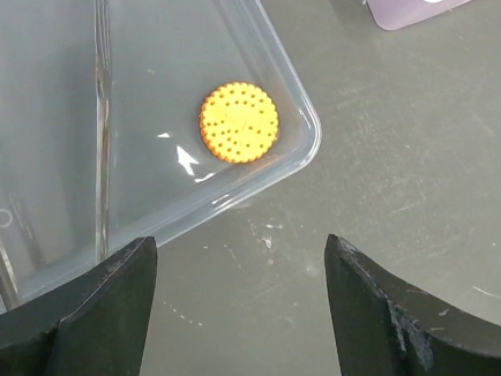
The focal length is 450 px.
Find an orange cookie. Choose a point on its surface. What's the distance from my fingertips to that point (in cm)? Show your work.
Where the fingertips would meet: pixel (238, 249), depth: about 14.9 cm
Orange cookie: pixel (238, 118), depth: about 26.9 cm
Ahead = object depth - fingertip depth = 26.9 - 14.9 = 12.0 cm
Right of the fingertips: about 0.1 cm
Down from the fingertips: about -6.2 cm
Distance = sqrt(ahead^2 + right^2 + down^2) = sqrt(12.0^2 + 0.1^2 + (-6.2)^2) = 13.5 cm
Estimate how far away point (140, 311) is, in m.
0.13
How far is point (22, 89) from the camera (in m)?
0.26
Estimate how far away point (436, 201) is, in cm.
30.1
